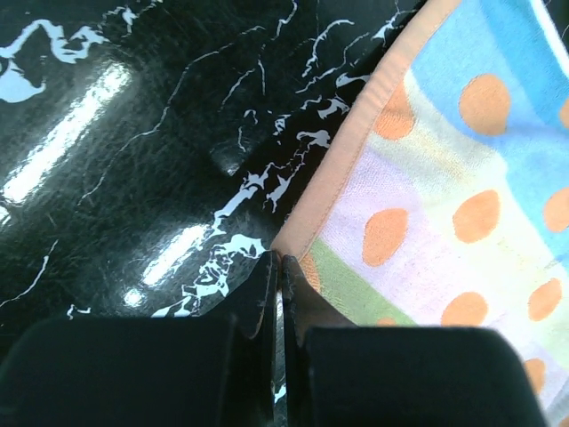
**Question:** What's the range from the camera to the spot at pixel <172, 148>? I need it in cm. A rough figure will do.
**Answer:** Roughly 18 cm from the viewpoint.

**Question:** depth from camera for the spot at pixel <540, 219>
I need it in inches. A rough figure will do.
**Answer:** The camera is 11 in from the spot at pixel <540, 219>.

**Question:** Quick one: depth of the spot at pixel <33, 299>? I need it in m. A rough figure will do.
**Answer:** Depth: 0.18 m.

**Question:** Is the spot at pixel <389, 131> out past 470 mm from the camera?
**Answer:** No.

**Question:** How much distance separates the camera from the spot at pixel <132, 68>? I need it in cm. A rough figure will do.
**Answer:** About 16 cm from the camera.

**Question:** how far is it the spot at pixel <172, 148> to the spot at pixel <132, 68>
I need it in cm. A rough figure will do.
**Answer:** I'd say 4 cm.

